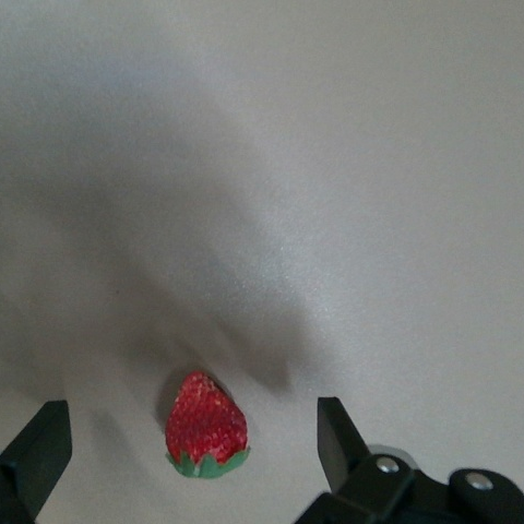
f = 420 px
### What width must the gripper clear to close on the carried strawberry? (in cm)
3.0 cm

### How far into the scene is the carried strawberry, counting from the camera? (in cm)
15.0 cm

